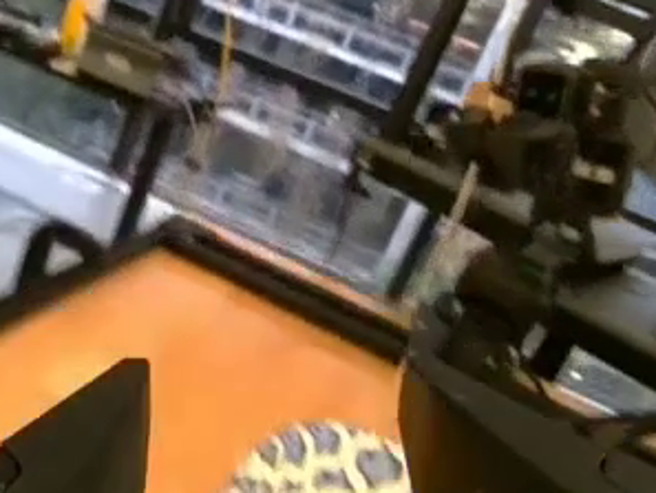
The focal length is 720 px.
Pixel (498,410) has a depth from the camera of 0.086m.
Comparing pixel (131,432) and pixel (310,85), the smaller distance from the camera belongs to pixel (131,432).
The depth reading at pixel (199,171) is 3.586m.
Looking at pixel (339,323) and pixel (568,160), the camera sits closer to pixel (568,160).
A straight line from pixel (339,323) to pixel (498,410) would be 0.729m long.
